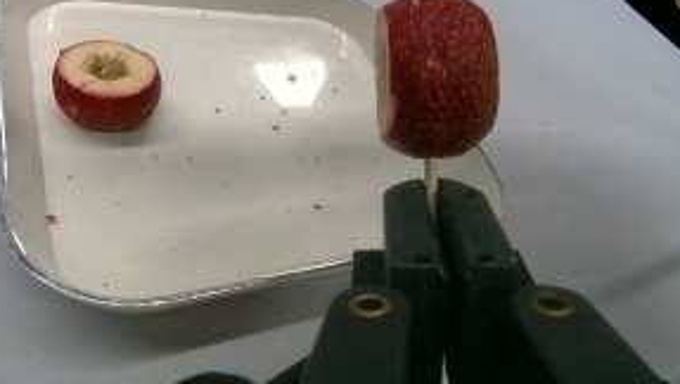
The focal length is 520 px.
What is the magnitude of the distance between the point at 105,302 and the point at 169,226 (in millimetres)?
38

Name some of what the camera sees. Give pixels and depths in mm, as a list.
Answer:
- tray (3, 148): 130 mm

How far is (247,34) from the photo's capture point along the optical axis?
223 mm

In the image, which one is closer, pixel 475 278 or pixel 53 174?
pixel 475 278

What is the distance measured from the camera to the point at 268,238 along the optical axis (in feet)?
0.52

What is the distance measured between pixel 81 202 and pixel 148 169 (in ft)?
0.07

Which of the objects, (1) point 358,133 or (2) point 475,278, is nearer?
(2) point 475,278

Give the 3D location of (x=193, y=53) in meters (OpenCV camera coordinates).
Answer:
(-0.056, -0.054, 0.203)

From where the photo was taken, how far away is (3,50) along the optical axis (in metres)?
0.16

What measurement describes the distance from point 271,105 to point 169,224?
0.07 metres

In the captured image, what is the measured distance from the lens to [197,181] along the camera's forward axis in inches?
6.45

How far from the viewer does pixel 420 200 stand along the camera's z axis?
3.71 inches

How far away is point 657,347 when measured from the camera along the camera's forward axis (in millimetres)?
182

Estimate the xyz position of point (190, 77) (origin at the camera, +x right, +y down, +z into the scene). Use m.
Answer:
(-0.055, -0.042, 0.194)

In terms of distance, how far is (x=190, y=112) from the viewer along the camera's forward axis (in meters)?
0.18

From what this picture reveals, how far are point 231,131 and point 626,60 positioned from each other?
311 mm

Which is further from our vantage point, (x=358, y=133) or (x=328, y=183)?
(x=358, y=133)

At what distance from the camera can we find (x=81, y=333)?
0.13 meters
